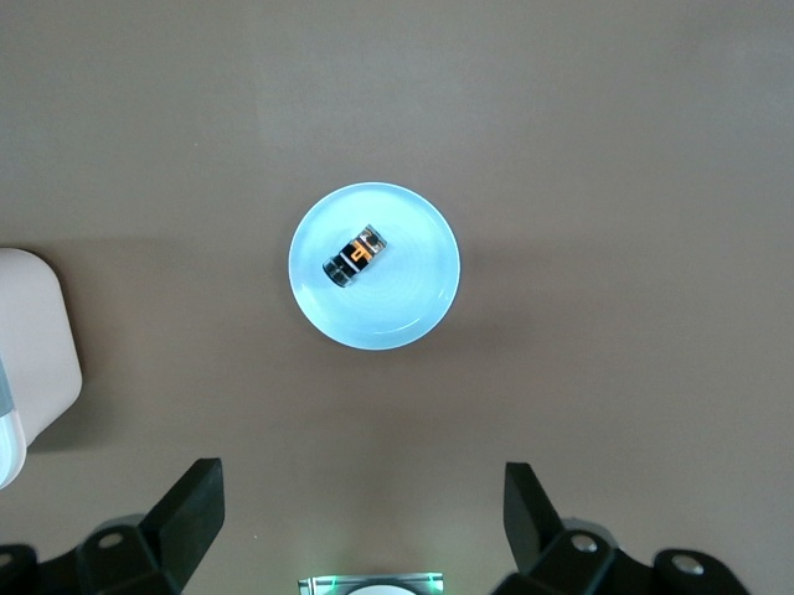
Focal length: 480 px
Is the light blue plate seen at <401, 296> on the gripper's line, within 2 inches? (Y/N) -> Y
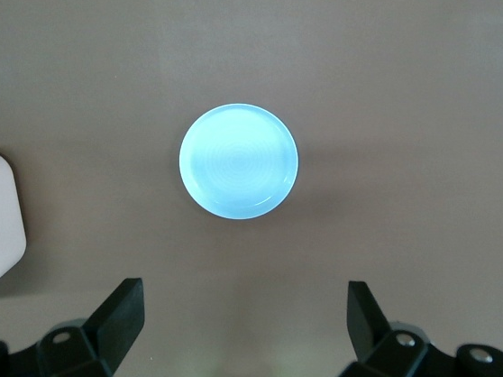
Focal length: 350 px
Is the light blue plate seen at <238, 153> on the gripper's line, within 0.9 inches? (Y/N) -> N
